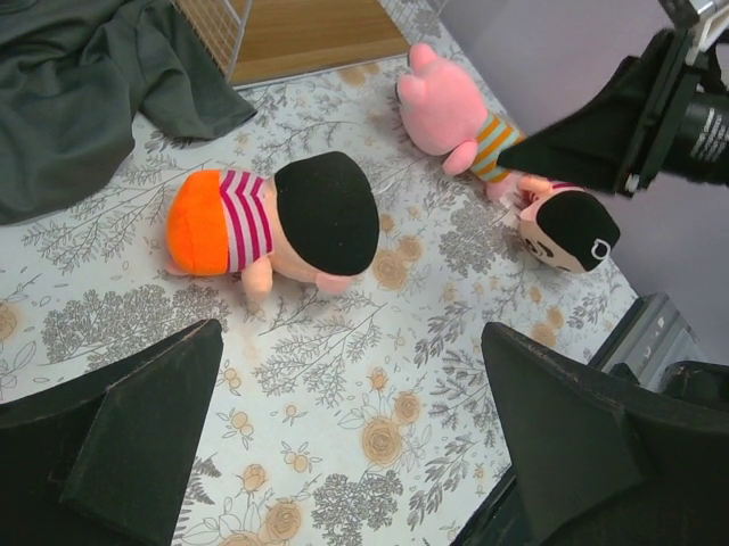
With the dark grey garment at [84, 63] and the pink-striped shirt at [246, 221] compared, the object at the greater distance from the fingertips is the dark grey garment.
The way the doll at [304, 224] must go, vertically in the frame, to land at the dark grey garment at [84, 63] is up.
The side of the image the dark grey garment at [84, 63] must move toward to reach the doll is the right.
